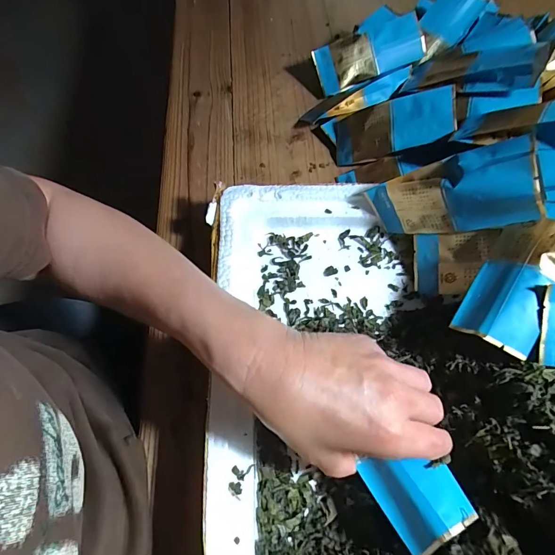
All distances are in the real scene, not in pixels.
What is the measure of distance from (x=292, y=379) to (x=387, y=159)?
11.94 inches

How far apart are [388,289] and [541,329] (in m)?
0.123

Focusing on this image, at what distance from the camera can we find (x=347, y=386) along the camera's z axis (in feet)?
0.661

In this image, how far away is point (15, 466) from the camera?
0.160m

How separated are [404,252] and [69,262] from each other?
29.1cm

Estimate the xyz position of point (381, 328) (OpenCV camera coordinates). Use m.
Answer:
(0.092, 0.045, 0.322)

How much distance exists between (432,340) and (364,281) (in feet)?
0.267

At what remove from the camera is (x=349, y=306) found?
33.1 cm

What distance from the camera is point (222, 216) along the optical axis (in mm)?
340

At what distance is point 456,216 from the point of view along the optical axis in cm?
30.2

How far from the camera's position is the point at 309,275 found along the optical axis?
0.345 m

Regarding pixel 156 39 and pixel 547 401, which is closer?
pixel 547 401

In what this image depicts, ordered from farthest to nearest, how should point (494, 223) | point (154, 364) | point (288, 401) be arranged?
point (154, 364) → point (494, 223) → point (288, 401)

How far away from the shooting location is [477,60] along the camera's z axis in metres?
0.381

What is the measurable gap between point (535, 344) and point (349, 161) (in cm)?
27.4

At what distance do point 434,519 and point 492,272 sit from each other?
0.568ft

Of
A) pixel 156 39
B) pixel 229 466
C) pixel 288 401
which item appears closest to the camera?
pixel 288 401

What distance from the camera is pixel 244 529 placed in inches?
9.38

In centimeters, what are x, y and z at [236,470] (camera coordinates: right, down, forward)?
(-2.8, 13.4, 25.1)

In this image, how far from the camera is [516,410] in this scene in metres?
0.225

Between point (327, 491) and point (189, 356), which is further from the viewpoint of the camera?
point (189, 356)

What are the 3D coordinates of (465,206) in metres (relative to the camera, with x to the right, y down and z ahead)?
(0.150, -0.057, 0.290)
